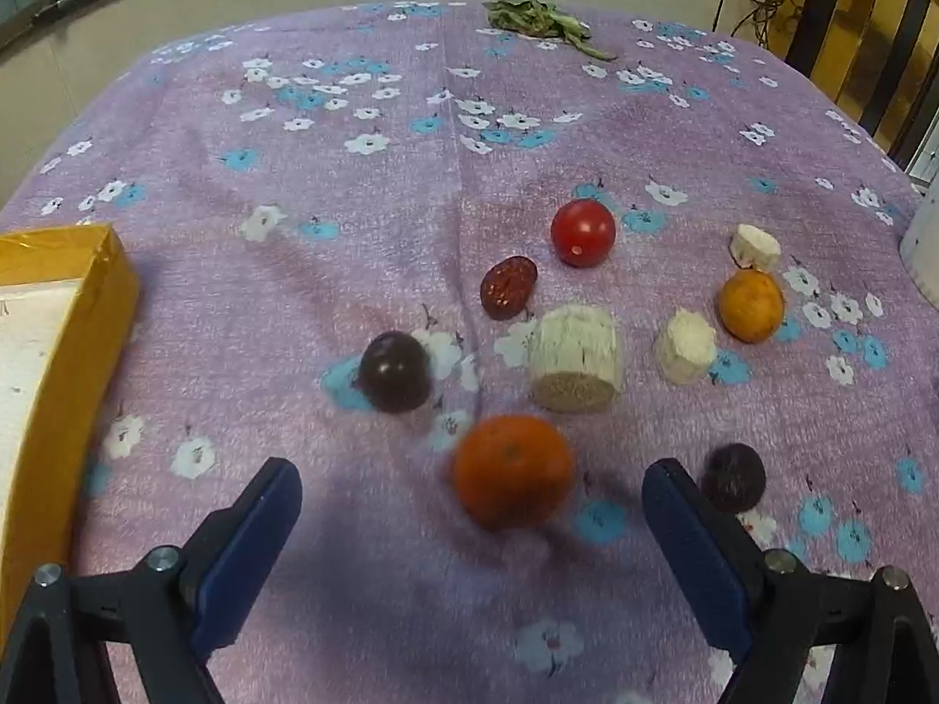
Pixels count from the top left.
Ignore everything else; how wide is the tomato at (583, 232)? -> 2.9 centimeters
Would a 7 centimeters slot accommodate the big pale chunk at (577, 358) widthwise? Yes or no? -> yes
What's the z-distance of the big pale chunk at (577, 358) from the camera? -> 14.2 centimeters
8 centimeters wide hole, the large orange at (513, 470) pass or not
Yes or no? -> yes
Which of these two is further from the camera: the dark plum at (735, 478), the dark red date at (509, 286)? -> the dark red date
